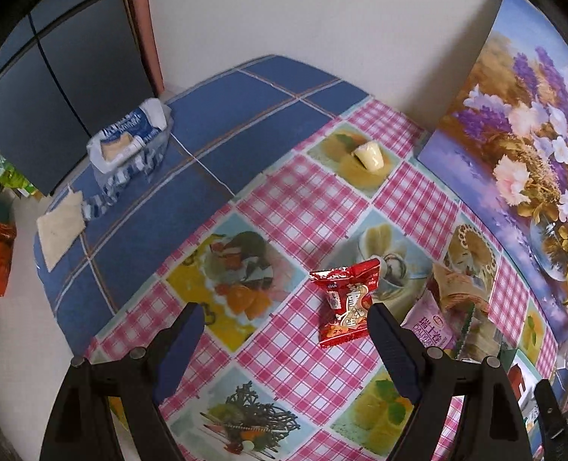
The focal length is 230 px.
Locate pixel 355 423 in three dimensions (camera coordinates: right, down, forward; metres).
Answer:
(0.078, 0.207, 0.176)

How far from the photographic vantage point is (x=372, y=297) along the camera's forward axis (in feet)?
0.781

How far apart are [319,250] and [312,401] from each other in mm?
168

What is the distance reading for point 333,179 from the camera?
30.3 cm

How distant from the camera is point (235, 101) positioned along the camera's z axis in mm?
375

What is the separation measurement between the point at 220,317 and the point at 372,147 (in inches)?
11.18

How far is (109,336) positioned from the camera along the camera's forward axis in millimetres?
199

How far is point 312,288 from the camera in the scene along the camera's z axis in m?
0.241

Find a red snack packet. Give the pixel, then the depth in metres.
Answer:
(347, 304), 0.189 metres

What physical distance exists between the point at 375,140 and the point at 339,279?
260 mm

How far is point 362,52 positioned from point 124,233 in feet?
1.762

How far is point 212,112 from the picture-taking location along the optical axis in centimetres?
36.1

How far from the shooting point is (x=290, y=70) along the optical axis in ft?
1.442

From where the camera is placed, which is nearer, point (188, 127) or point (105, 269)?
point (105, 269)

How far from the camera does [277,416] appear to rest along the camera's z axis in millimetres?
180

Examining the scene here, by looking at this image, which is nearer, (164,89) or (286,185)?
(286,185)

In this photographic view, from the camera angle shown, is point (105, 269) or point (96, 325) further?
point (105, 269)

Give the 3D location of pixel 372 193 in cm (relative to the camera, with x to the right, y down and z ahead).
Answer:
(12.0, -5.2, 29.6)
